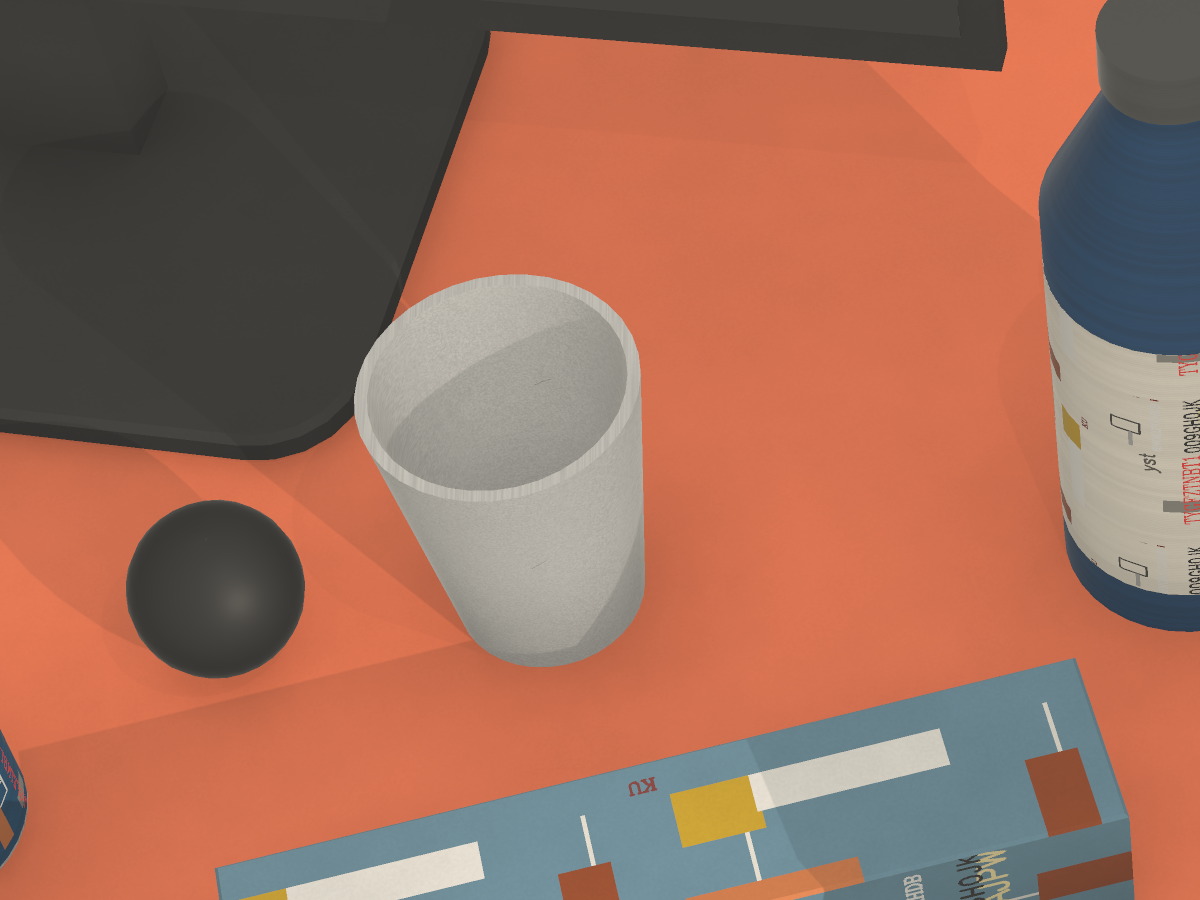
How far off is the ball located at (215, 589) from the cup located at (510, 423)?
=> 8 cm.
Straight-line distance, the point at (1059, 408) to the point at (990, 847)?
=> 10 cm.
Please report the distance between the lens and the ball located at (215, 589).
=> 86 cm.
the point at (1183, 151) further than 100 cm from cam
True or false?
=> False.
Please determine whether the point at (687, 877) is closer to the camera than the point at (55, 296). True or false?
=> True.
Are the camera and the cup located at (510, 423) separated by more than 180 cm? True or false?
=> False.
